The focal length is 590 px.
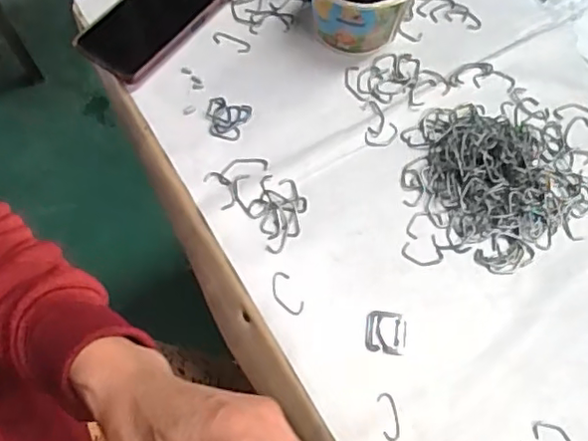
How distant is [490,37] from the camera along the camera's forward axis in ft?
1.86

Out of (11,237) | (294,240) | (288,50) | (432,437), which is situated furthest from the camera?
(288,50)

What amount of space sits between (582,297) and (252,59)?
1.161 feet

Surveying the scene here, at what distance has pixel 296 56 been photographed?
0.56 metres

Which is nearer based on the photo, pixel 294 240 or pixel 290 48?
pixel 294 240

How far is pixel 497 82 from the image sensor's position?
548mm

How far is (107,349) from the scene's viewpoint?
301 millimetres

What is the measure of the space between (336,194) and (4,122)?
1.19 meters

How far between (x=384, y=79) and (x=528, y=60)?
13.7 centimetres

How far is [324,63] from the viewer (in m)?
0.56

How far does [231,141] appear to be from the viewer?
522 mm

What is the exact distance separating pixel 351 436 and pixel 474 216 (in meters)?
0.20

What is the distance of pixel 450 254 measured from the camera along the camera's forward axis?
1.601 ft

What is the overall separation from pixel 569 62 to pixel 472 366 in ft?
1.02

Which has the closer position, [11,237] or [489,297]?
[11,237]

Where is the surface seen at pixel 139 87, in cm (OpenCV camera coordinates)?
(-13.7, -11.9, 53.0)

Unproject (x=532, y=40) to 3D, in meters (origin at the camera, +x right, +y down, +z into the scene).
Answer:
(0.229, -0.172, 0.566)

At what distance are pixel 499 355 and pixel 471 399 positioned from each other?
0.04 m

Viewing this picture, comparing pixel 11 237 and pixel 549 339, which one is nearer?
pixel 11 237

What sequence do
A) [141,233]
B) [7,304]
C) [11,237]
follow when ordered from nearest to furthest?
[7,304], [11,237], [141,233]

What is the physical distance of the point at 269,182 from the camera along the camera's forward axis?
50.5cm

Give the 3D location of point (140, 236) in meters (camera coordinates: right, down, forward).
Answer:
(-0.335, 0.035, 1.306)

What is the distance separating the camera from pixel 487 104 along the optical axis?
1.780 ft
